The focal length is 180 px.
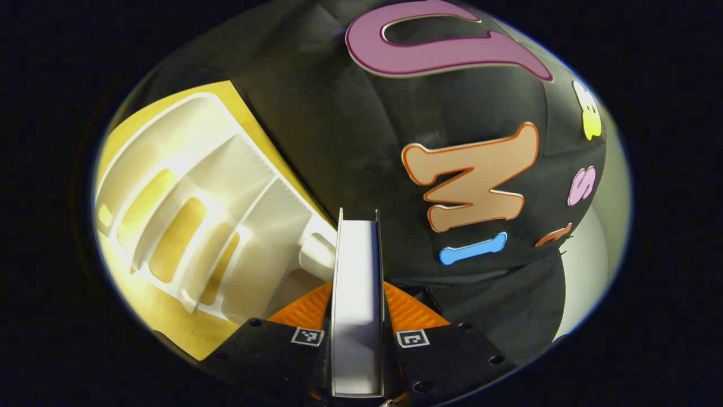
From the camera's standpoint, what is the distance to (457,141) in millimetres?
278

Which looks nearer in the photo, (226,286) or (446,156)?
(226,286)

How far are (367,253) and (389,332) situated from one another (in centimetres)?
7.7

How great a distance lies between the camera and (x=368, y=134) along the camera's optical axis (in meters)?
0.311

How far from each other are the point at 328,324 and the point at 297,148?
38.3cm

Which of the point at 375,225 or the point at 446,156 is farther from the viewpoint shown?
the point at 446,156

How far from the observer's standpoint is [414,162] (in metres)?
0.332

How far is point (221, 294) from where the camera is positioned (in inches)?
8.02

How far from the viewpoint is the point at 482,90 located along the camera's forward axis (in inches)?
7.45

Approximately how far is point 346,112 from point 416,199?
0.871 feet

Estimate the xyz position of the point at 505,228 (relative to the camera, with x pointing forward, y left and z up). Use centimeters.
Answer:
(44.0, -46.7, -7.9)

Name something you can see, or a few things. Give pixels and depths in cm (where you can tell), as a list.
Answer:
- yellow tabletop [169, 322]
- white bookshelf [209, 220]: 22.1 cm
- book [357, 294]: 11.3 cm

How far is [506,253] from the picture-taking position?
0.555 m

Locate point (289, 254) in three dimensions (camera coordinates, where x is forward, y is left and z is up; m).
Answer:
(0.223, 0.096, -0.072)

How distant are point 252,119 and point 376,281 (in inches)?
18.58

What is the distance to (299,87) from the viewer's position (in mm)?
251

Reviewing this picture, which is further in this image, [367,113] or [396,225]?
[396,225]

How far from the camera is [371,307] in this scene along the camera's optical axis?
0.104 m
